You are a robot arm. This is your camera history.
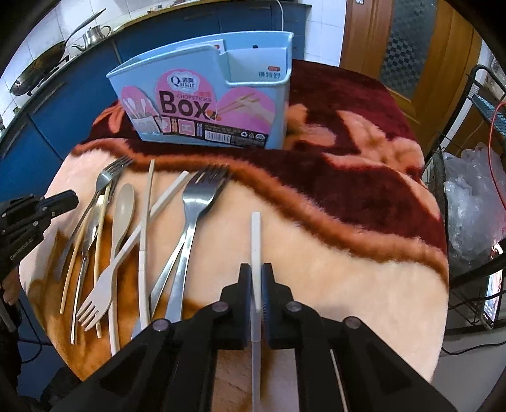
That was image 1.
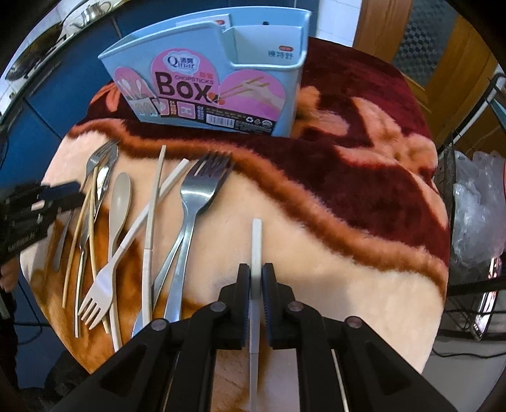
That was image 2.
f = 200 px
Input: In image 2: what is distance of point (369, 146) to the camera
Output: 6.6 inches, roughly.
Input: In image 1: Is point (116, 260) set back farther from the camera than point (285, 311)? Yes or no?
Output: Yes.
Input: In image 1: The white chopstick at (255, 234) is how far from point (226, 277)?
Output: Looks like 1.4 inches.
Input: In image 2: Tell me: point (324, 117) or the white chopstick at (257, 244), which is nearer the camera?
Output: The white chopstick at (257, 244) sits closer.
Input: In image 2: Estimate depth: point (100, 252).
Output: 5.3 inches or so.
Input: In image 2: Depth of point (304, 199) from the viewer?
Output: Depth: 5.4 inches.
